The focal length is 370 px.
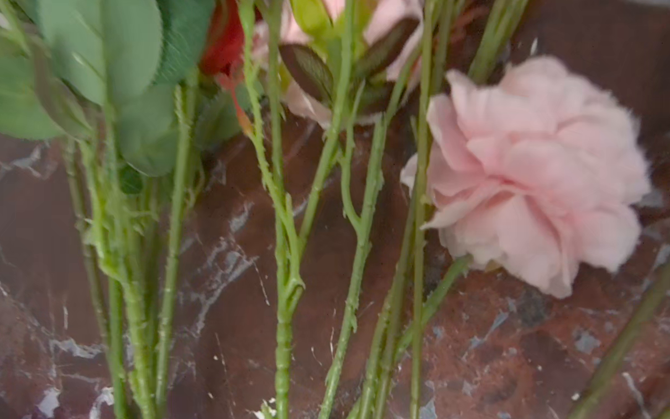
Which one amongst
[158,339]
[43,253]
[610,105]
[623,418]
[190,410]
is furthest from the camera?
[43,253]

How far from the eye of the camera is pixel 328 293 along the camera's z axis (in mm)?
175

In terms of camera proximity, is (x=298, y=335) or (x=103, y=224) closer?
(x=103, y=224)

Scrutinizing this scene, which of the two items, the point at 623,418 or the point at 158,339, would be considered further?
the point at 158,339

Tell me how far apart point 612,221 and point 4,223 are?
13.71 inches

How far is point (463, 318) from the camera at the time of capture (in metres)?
0.15

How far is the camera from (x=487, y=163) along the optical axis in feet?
0.38

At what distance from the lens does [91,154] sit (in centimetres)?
14.5

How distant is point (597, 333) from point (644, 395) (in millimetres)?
24

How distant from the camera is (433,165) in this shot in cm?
13.3

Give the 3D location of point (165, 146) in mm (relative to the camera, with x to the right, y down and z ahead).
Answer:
(-69, -23, 155)

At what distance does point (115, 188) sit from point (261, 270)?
0.07 metres

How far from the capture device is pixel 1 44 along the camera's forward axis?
0.540 feet

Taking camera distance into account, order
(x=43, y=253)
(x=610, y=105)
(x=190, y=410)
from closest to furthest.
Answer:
(x=610, y=105), (x=190, y=410), (x=43, y=253)

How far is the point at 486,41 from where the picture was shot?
0.473 ft

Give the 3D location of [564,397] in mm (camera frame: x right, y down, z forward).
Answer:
(88, 68, 138)

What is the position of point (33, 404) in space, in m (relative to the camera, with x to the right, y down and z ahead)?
(-0.196, 0.119, 0.237)

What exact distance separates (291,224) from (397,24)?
0.09m

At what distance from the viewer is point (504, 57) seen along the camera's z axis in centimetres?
16.0

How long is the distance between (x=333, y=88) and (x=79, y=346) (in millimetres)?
214

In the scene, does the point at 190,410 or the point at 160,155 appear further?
the point at 190,410

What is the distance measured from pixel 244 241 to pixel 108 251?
6.2 centimetres

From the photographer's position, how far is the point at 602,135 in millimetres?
104
